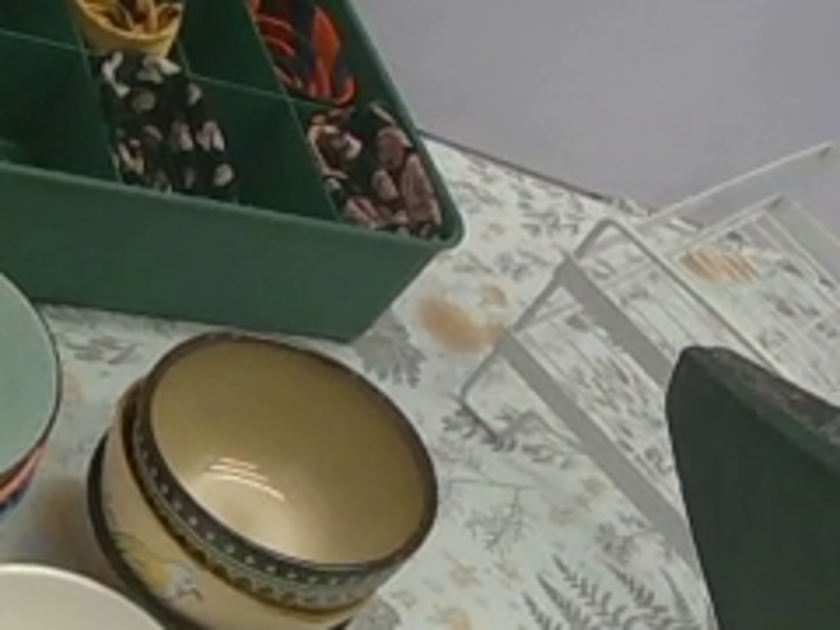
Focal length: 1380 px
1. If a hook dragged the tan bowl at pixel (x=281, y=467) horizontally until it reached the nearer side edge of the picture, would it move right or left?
Left
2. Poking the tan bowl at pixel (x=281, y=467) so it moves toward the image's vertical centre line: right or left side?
Left
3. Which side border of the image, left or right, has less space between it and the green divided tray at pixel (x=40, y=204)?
Left
